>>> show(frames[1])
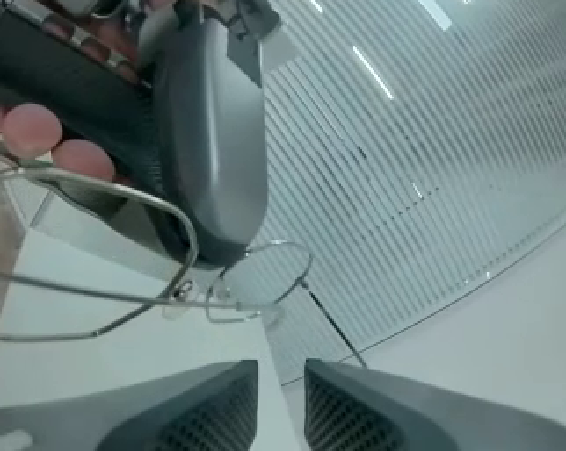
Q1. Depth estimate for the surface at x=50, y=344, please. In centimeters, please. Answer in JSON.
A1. {"answer_cm": 25.0}

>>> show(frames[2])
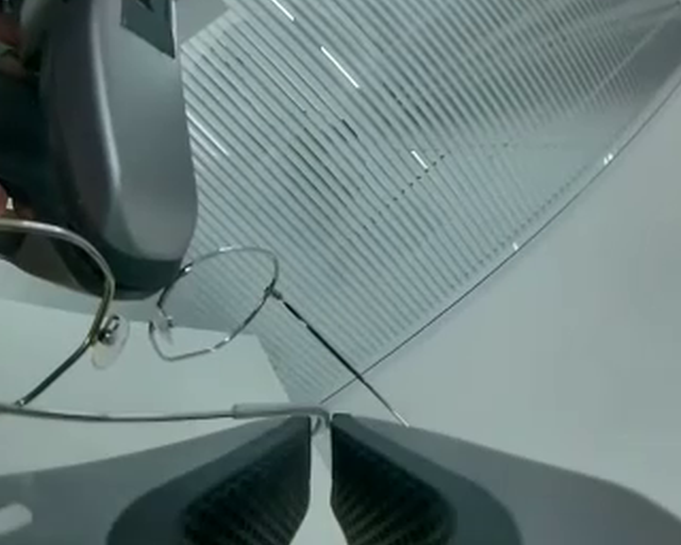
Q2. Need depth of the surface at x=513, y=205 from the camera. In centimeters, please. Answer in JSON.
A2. {"answer_cm": 73.8}

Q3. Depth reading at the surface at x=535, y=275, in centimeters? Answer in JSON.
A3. {"answer_cm": 70.4}

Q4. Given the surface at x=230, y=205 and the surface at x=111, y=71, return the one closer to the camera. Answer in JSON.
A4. {"answer": "surface at x=111, y=71"}

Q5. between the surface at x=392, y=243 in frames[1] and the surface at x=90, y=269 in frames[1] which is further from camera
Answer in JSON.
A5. {"answer": "surface at x=392, y=243 in frames[1]"}

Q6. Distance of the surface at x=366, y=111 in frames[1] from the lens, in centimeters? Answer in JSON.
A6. {"answer_cm": 59.4}

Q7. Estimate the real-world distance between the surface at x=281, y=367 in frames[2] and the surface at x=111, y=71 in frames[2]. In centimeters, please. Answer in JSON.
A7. {"answer_cm": 79.2}

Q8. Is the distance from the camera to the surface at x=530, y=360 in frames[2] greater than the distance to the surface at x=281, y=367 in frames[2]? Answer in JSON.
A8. {"answer": false}

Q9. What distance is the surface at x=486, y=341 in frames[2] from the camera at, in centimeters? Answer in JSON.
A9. {"answer_cm": 70.7}

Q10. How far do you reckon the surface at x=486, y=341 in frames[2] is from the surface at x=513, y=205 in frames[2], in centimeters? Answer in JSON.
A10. {"answer_cm": 33.7}

